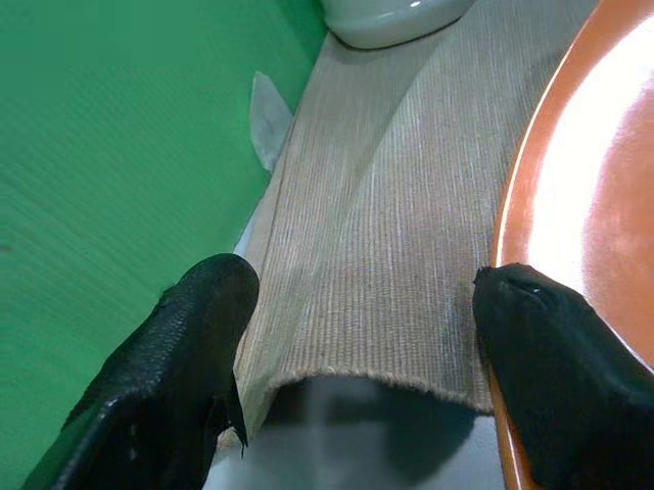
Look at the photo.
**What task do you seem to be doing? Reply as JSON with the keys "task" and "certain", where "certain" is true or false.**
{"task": "handling or reaching for something on a table, possibly the beige mat or the orange dish-like object", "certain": false}

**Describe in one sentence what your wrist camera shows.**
Two black gripper fingers reach over a beige ribbed cloth or mat whose near edge is raised off a pale surface, with a shiny orange dish-like object on the right, a glossy white object at the top and a green panel on the left.

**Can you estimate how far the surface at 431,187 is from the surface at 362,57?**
A string stretched from the surface at 362,57 to the surface at 431,187 would measure 16.0 cm.

